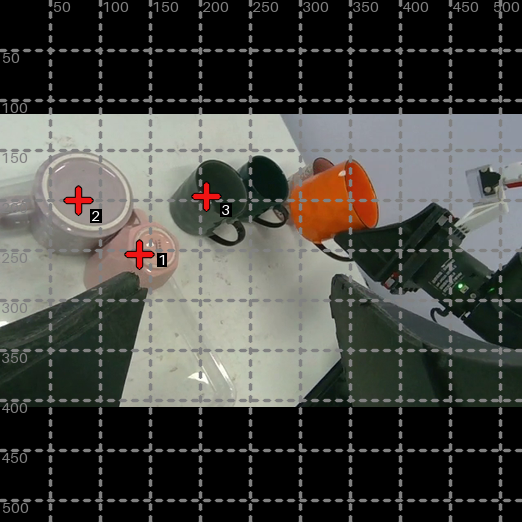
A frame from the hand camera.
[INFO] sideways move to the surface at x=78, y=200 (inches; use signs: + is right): -6.8
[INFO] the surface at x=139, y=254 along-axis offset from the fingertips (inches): 5.2
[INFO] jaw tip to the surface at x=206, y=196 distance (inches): 15.0
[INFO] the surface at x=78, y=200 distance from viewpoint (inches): 14.5
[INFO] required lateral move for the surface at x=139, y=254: left
